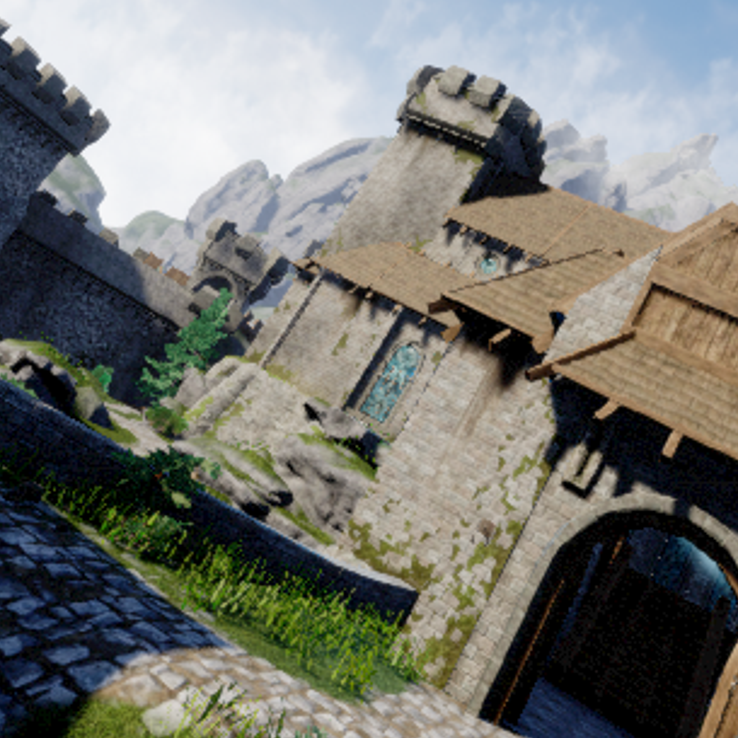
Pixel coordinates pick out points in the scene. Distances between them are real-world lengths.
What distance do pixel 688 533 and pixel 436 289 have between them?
89.3ft

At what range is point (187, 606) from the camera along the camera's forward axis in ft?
31.9

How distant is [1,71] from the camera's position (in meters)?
48.7

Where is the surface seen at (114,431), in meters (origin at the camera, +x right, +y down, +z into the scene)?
(-8.47, 1.83, 29.60)

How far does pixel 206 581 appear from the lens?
1022 cm

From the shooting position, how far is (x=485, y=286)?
56.1 ft

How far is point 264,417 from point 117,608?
96.8 feet

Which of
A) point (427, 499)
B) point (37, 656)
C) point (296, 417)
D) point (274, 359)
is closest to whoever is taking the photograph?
point (37, 656)

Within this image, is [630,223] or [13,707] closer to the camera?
[13,707]

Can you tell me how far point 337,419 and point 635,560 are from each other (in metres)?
17.4

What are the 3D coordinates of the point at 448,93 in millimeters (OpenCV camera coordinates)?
(4627, -16182, 43327)

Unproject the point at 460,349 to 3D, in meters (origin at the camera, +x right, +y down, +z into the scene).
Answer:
(2.05, -0.48, 16.97)

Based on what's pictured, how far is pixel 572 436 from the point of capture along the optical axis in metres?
12.7

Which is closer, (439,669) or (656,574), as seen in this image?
(439,669)

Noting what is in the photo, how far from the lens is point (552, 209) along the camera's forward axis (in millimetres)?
42030

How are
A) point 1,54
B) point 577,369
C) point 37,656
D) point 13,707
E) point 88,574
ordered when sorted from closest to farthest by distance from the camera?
point 13,707, point 37,656, point 88,574, point 577,369, point 1,54

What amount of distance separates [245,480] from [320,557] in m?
8.55

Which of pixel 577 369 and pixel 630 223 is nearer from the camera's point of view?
pixel 577 369

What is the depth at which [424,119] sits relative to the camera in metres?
43.8

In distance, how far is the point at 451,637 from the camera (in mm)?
12475

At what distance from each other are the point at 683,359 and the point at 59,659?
9410 millimetres

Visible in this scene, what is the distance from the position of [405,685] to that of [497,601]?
1.87m

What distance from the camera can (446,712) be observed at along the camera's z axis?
11.3 metres
